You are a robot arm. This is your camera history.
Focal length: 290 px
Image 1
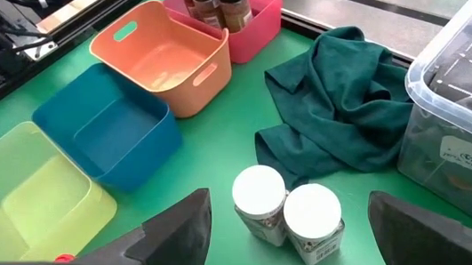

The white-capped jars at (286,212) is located 125 millimetres from the end effector's fingertips.
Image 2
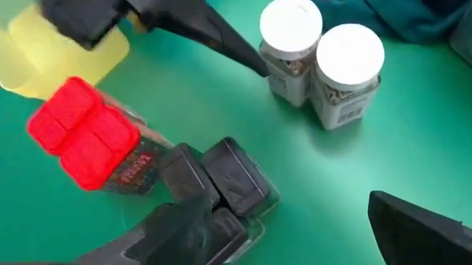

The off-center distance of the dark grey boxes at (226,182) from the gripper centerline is 39 millimetres left.
